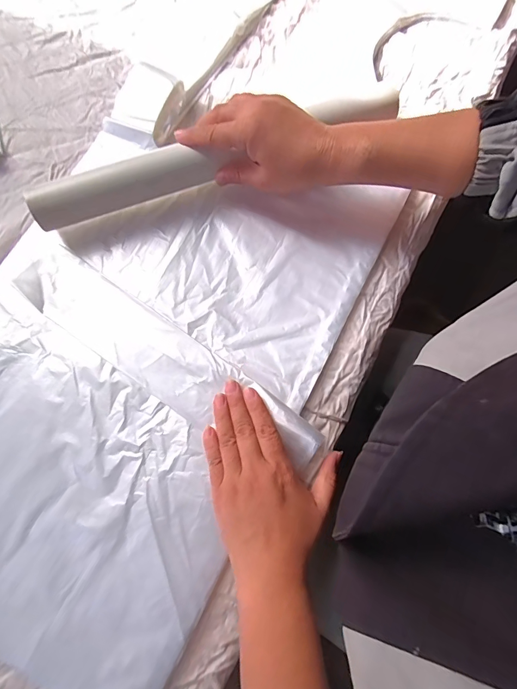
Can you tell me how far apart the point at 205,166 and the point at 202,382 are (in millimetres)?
201

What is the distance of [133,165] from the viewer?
1.114 ft

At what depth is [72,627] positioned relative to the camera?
278mm

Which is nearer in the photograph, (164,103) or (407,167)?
(407,167)

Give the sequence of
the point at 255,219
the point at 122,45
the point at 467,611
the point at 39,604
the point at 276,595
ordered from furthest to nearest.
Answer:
the point at 122,45 > the point at 255,219 > the point at 39,604 > the point at 276,595 > the point at 467,611

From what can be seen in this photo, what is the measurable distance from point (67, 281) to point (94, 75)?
24.9 centimetres

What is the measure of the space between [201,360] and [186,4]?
0.430 meters

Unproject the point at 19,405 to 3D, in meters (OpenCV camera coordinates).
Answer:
(-0.206, 0.053, 0.320)

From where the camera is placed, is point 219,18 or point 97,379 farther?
point 219,18

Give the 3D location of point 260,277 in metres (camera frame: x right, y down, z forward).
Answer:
(0.002, -0.065, 0.361)

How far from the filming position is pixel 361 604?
0.193 metres

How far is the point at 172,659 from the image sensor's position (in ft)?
0.922

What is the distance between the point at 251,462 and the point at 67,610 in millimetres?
177

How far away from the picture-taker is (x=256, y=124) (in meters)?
0.305

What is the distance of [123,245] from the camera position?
0.365 meters

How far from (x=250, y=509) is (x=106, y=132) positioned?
1.272 ft

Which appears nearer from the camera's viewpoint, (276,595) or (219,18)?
(276,595)

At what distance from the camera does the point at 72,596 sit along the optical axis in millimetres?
286

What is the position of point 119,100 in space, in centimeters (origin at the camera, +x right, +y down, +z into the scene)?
(-15.0, -26.2, 39.9)

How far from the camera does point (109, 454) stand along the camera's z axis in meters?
0.315

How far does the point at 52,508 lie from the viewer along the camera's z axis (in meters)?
0.305

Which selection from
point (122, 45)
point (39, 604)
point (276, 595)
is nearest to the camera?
point (276, 595)

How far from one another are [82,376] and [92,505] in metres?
0.109
